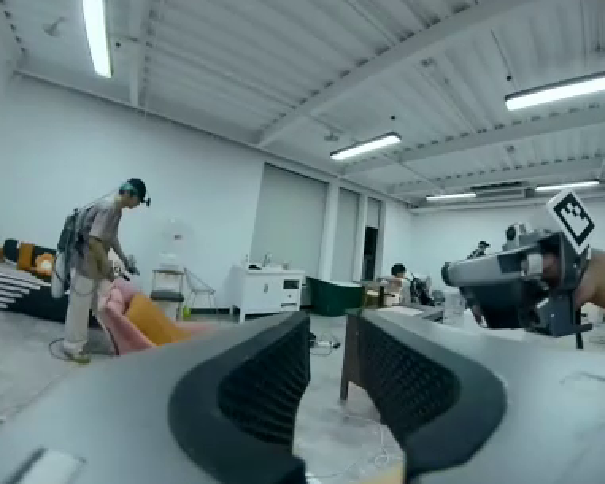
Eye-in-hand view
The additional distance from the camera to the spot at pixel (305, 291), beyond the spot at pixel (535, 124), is 2.75 m.
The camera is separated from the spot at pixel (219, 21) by 1.51 m.
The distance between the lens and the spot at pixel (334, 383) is 2.10 m.
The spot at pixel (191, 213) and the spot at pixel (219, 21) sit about 2.59 m from each other.
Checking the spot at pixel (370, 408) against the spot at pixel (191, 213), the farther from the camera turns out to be the spot at pixel (191, 213).
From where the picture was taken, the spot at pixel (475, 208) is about 5.12 m away.
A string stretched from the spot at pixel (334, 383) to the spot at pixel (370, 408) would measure 0.46 m.
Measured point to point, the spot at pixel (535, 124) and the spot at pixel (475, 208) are 3.59 m apart.
